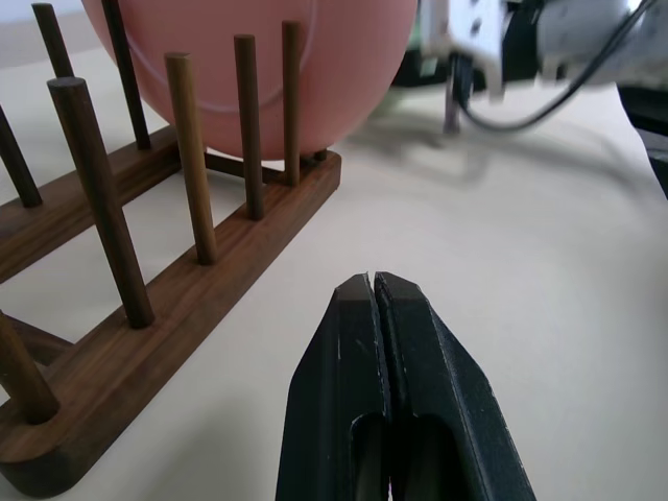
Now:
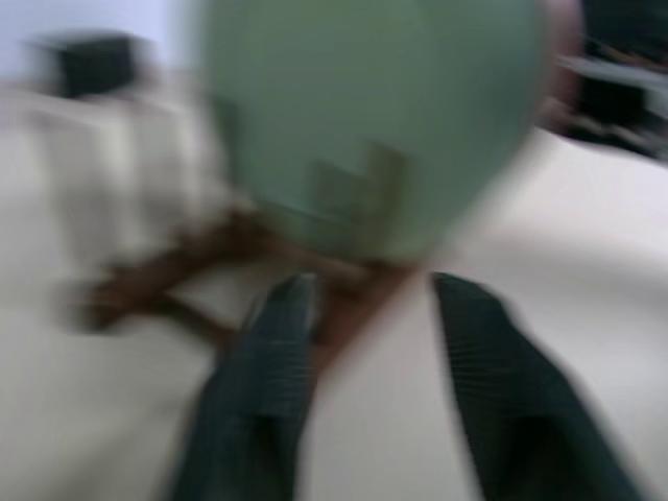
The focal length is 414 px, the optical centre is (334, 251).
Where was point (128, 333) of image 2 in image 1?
out of view
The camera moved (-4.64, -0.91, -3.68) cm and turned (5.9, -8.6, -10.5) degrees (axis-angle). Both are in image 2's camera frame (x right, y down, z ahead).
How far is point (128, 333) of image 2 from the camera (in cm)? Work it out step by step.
Match in image 1: out of view, so can't triangulate
Estimated depth ≈ 19.1 cm
